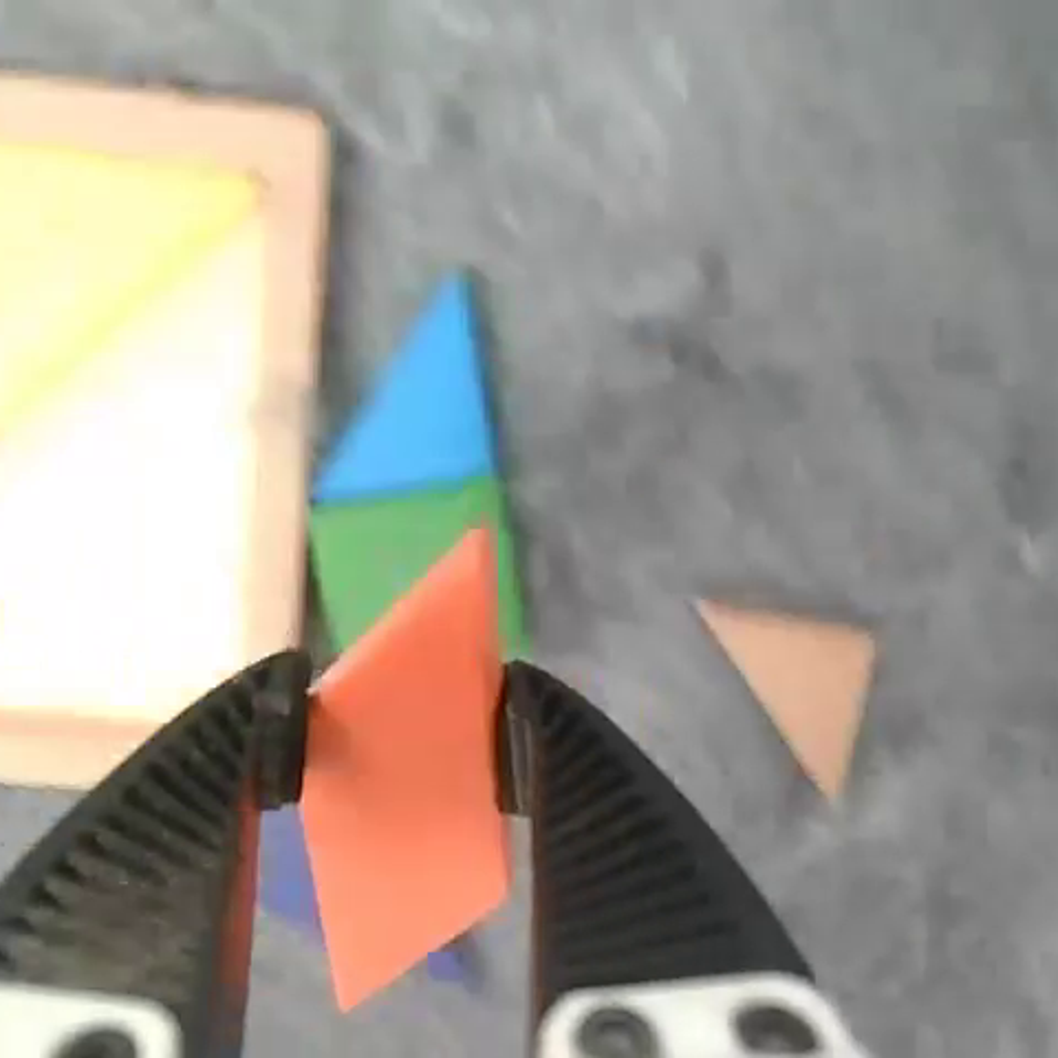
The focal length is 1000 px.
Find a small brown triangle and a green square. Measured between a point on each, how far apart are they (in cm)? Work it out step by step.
Small brown triangle: pixel (803, 682), depth ≈ 18.8 cm
Green square: pixel (384, 560), depth ≈ 17.5 cm
Difference in the image plane ≈ 8.1 cm
Depth difference = 18.8 − 17.5 = 1.3 cm
Straight-line distance = √(difference in the image plane² + depth difference²) = √(8.1² + 1.3²) = 8.2 cm
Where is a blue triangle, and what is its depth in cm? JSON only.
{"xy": [415, 408], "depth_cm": 17.0}
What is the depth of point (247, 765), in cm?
10.3
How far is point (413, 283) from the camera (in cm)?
17.1
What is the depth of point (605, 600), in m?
0.187
